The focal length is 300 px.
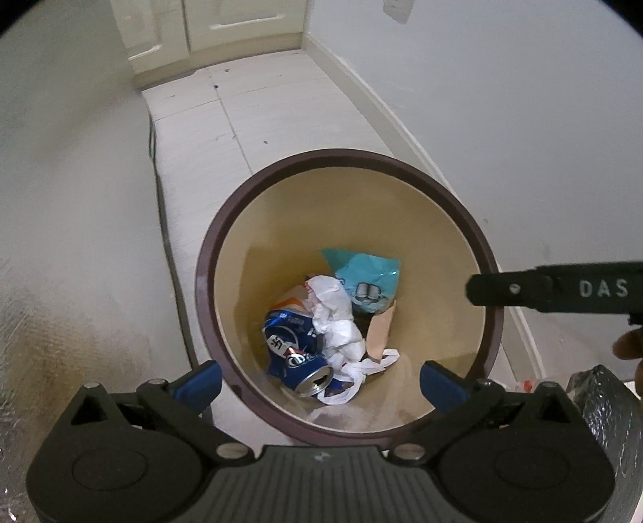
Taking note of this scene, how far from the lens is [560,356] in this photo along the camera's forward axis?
0.379 meters

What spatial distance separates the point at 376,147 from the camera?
60.2 cm

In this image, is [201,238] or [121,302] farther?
[201,238]

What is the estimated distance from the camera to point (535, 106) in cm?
26.8

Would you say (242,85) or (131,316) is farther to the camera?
(242,85)

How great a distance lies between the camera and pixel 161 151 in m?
0.532

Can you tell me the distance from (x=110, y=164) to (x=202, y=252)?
24.1cm

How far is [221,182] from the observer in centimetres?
52.3

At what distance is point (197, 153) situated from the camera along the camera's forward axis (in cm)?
53.9

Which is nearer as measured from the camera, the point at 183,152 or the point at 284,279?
the point at 284,279

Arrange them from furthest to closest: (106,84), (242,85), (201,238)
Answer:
(242,85) → (201,238) → (106,84)

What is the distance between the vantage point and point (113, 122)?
0.305 meters

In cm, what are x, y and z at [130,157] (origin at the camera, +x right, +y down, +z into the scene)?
(-30.1, -21.5, 36.7)

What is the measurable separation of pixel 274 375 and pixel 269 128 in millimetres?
518

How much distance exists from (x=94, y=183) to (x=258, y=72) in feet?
2.111

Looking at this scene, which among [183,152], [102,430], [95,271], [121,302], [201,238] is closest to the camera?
[102,430]

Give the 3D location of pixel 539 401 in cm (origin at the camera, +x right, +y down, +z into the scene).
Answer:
(6.8, 3.4, 7.1)

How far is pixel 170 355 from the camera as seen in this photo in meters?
0.338

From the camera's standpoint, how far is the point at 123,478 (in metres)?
0.042

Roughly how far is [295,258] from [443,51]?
432mm

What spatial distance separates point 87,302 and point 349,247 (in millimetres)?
303

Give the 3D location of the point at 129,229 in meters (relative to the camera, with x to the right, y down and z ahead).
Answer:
(-0.242, -0.080, 0.317)

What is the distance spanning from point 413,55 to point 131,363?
0.639 m
